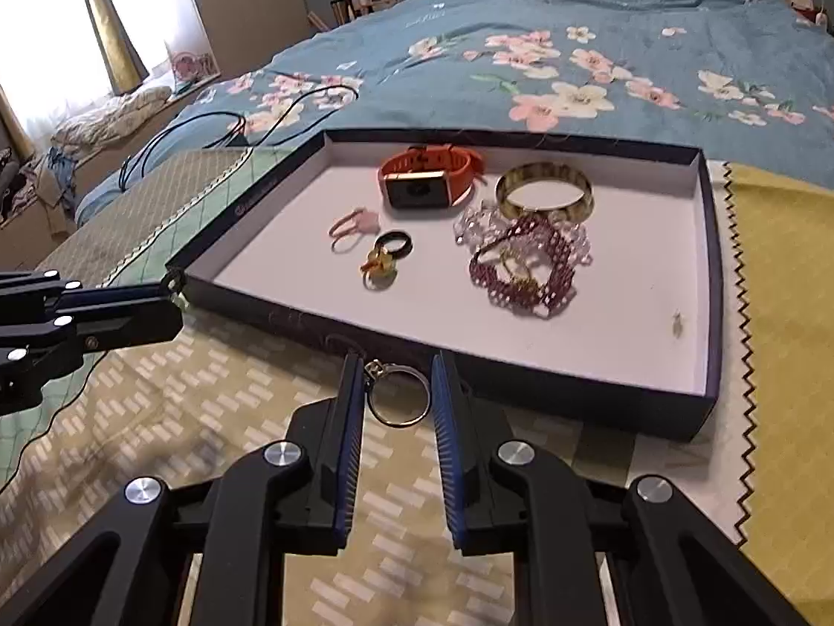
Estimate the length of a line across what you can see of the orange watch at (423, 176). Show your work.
Physical size ≈ 6.6 cm
Opposite edges: (379, 176), (479, 176)
Size in pixels = 479 − 379 = 100 px
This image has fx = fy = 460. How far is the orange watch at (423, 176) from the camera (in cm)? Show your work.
Distance = focal length × physical size / size in pixels = 460 × 6.6 / 100 = 30.4 cm
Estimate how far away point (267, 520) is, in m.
0.062
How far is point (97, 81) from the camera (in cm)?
202.7
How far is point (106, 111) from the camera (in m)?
1.887
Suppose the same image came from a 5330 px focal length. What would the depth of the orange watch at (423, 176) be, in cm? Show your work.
Distance = focal length × physical size / size in pixels = 5330 × 6.6 / 100 = 351.8 cm
